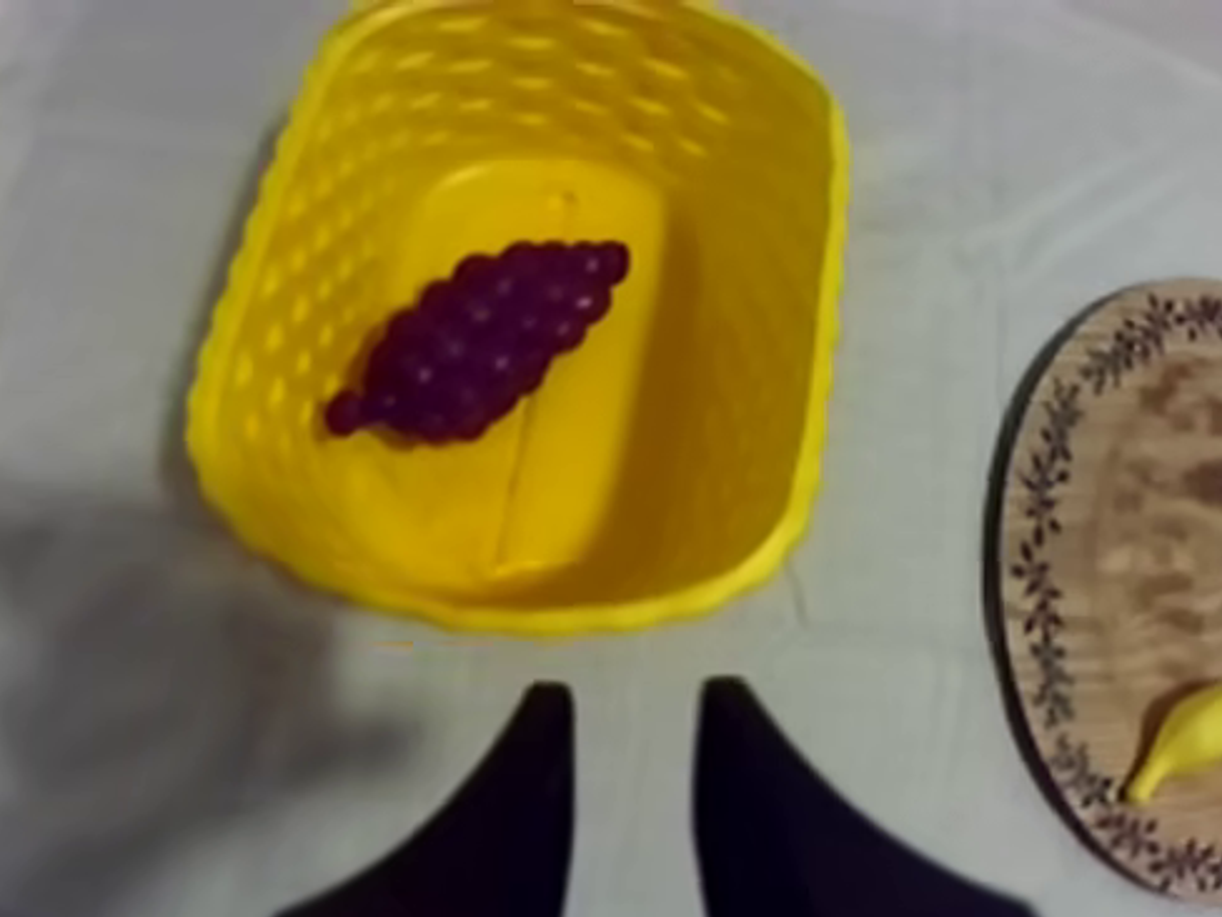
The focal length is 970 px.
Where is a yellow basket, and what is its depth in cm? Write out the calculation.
Position in the image: (785, 326)
Endpoints: (226, 284), (832, 339)
Size in the image = √((832 − 226)² + (339 − 284)²) = 608 px
Real size ≈ 19.7 cm
Distance from the camera = focal length × real size ÷ size in the image = 970 × 19.7 ÷ 608 = 31.4 cm
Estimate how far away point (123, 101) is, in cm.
42.8
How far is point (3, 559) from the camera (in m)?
0.37
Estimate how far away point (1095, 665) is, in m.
0.40
